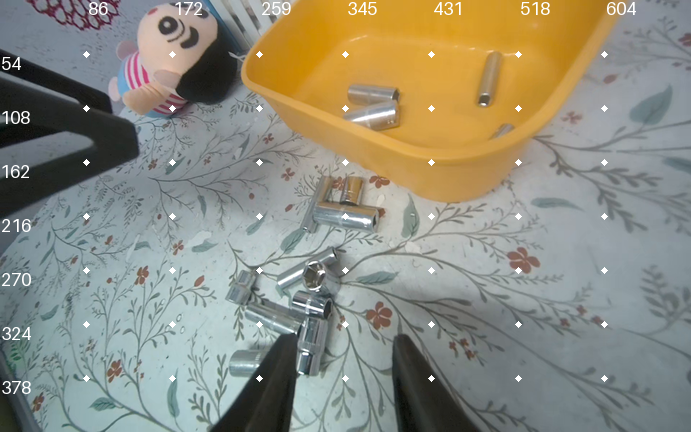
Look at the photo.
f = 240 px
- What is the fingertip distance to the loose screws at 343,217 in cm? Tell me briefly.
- 9.6 centimeters from the fingertips.
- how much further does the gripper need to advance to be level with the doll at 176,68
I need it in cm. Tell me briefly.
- Still 26.0 centimeters.
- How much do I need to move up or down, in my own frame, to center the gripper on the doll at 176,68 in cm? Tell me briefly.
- A correction of 10.2 centimeters up.
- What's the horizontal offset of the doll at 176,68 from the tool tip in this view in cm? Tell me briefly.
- My estimate is 19.7 centimeters left.
